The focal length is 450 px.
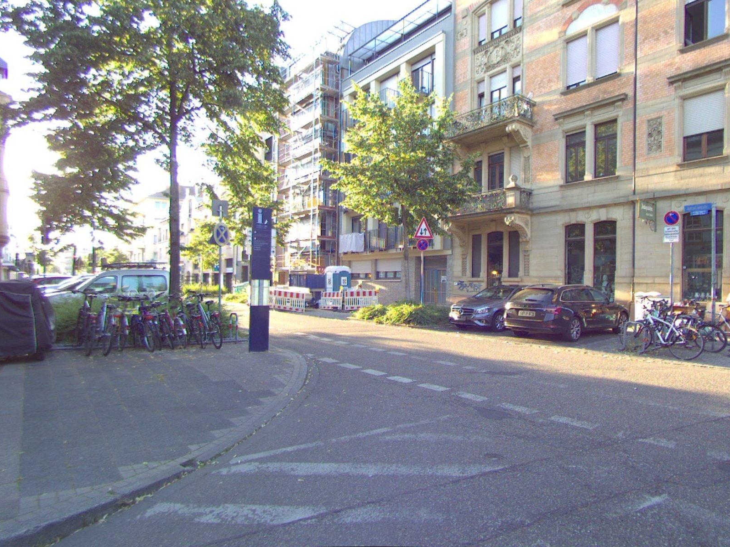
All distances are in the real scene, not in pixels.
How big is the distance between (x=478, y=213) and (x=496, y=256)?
4387 mm

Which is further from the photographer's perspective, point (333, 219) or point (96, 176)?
point (333, 219)

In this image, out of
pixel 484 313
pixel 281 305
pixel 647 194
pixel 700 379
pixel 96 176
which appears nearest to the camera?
pixel 700 379

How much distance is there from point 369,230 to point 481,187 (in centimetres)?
868

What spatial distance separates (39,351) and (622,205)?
1789 cm

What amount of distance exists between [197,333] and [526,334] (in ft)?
28.3

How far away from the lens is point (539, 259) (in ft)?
63.3

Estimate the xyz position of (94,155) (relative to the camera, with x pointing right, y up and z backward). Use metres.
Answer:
(-6.83, 2.87, -11.49)

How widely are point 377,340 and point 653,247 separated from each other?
36.7ft

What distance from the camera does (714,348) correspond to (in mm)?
10126

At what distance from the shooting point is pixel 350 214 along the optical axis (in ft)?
102

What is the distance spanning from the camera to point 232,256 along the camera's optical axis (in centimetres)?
4826

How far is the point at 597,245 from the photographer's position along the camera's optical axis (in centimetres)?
2225

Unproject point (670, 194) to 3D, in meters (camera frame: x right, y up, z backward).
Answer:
(10.45, 2.59, -15.16)

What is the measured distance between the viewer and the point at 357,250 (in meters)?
29.6

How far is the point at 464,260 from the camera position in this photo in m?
22.6

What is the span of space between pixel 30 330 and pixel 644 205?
56.4 feet

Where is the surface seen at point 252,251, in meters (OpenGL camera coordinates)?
(-2.24, 0.42, -9.01)

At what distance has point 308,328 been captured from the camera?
1341 centimetres

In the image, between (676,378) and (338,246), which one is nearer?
(676,378)

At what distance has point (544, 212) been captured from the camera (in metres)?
19.1

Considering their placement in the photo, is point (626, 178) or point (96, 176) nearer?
point (96, 176)

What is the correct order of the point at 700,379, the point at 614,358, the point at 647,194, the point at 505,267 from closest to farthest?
the point at 700,379 < the point at 614,358 < the point at 647,194 < the point at 505,267
